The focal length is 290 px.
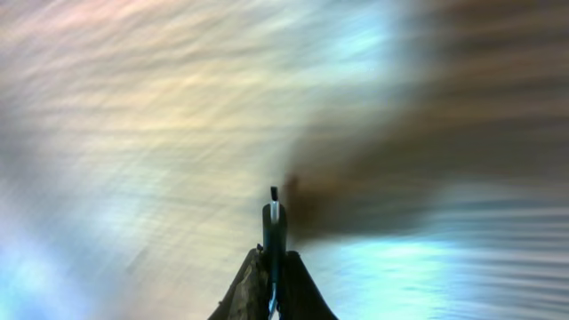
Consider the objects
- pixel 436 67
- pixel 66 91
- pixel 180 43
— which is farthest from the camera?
pixel 66 91

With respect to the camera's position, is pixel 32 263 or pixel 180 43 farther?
pixel 32 263

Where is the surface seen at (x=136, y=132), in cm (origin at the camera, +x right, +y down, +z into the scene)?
(-5.8, -1.0, 11.5)

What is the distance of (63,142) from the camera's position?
142mm

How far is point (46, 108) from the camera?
5.26 inches

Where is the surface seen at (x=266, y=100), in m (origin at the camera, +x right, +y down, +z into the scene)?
(-0.005, -0.017, 0.085)

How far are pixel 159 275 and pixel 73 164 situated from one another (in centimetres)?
7.6

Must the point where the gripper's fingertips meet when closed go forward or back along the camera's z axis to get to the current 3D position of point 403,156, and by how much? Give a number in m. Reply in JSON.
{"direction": "back", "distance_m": 0.019}

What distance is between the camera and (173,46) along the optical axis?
3.51 inches

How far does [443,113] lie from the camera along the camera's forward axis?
0.067 meters

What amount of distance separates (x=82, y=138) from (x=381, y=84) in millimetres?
133

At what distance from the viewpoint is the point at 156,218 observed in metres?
0.139

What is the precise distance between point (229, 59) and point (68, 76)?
0.259ft

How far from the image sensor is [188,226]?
131mm

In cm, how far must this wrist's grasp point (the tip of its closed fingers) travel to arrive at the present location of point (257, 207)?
2.2

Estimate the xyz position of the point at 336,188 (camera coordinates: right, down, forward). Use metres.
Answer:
(0.017, 0.009, 0.089)

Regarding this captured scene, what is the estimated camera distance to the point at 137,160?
0.123 meters

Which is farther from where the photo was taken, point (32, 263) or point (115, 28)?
point (32, 263)

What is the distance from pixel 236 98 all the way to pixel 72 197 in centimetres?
13.8

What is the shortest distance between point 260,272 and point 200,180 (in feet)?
0.167

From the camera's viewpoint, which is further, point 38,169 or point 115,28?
point 38,169

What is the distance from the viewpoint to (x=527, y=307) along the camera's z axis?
8.1 centimetres

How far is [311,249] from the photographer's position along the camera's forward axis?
0.105 metres

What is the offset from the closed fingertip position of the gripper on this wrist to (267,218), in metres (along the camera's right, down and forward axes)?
(-0.005, -0.015, 0.001)

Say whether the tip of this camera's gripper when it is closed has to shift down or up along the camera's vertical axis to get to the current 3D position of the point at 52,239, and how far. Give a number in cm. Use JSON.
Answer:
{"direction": "down", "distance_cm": 2.5}

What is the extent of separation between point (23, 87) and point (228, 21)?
0.392 feet

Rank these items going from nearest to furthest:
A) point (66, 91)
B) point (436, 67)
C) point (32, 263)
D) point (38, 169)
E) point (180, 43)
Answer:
1. point (436, 67)
2. point (180, 43)
3. point (66, 91)
4. point (38, 169)
5. point (32, 263)
